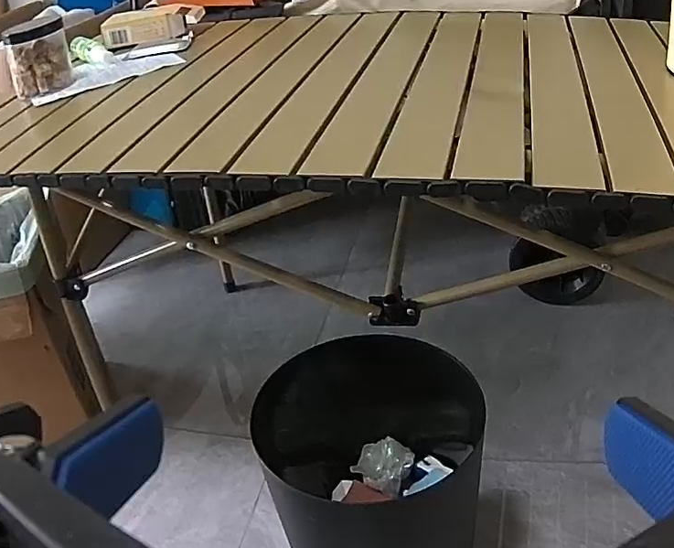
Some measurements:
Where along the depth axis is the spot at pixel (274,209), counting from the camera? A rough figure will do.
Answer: The camera sees the spot at pixel (274,209) at a depth of 26 inches.
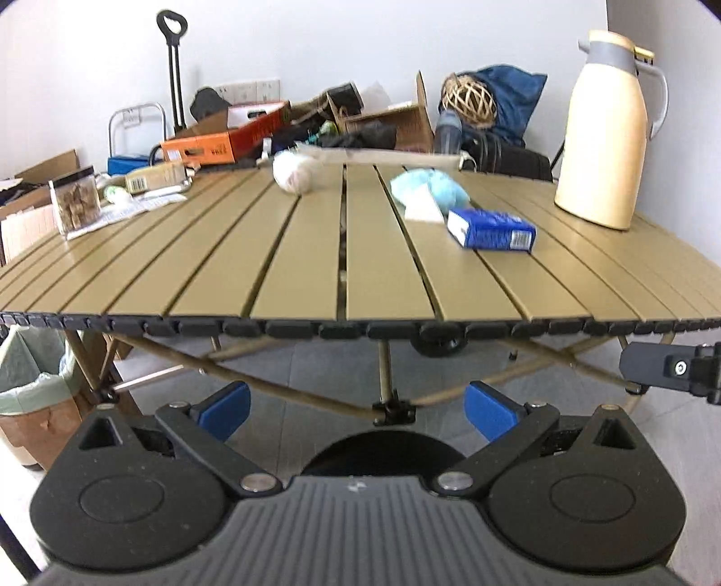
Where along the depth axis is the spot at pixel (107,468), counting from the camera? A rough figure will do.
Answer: The camera sees the spot at pixel (107,468) at a depth of 2 inches.
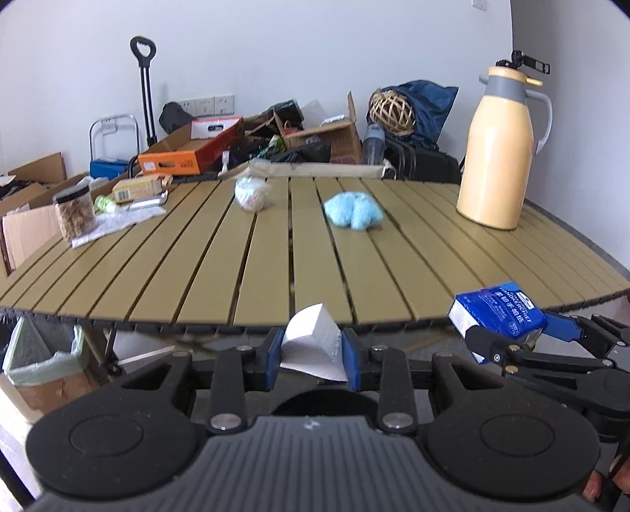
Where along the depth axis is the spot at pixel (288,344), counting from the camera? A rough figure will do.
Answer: The camera sees the spot at pixel (288,344) at a depth of 5 inches.
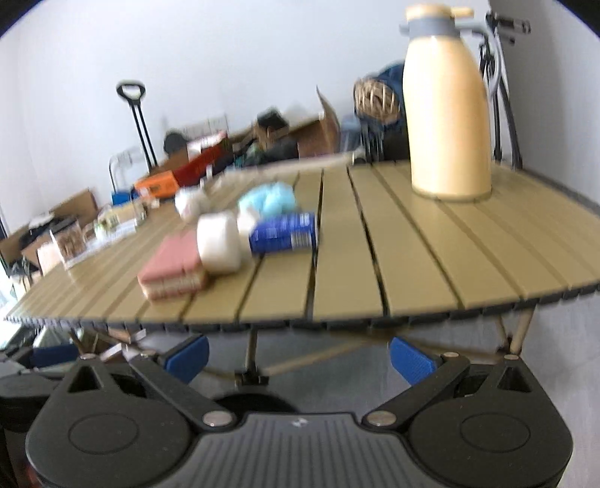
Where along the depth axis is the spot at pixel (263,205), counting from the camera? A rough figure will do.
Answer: The camera sees the spot at pixel (263,205) at a depth of 16 inches.
